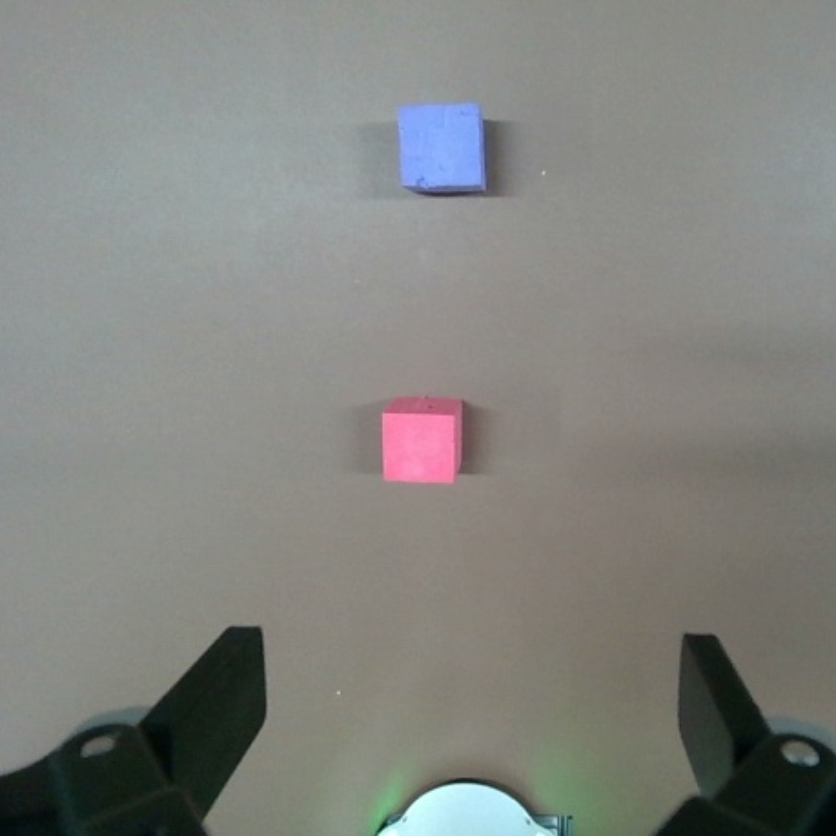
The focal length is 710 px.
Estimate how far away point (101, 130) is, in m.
0.585
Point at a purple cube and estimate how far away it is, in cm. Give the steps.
Location: (441, 135)
Edges: (442, 104), (442, 192)
Size in pixels = 192 - 104 = 88 px
Real size ≈ 6.3 cm
Distance from the camera = focal length × real size / size in pixels = 710 × 6.3 / 88 = 50.8 cm
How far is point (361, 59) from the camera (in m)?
0.570
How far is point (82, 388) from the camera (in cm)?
63.4
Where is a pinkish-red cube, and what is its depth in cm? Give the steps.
Location: (421, 425)
Edges: (422, 397), (422, 481)
Size in pixels = 481 - 397 = 84 px
Real size ≈ 7.2 cm
Distance from the camera = focal length × real size / size in pixels = 710 × 7.2 / 84 = 60.9 cm
